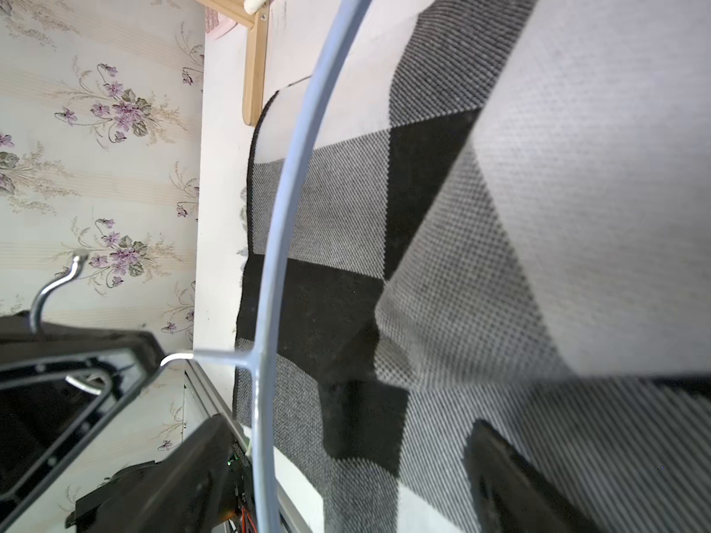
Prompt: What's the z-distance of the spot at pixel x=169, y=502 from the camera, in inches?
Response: 2.5

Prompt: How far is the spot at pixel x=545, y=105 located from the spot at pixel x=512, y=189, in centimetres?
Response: 2.1

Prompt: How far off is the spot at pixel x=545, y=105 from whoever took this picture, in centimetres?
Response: 8.2

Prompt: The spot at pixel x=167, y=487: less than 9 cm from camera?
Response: yep

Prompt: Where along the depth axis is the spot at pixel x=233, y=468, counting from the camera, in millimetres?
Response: 345

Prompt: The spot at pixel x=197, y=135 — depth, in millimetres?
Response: 562

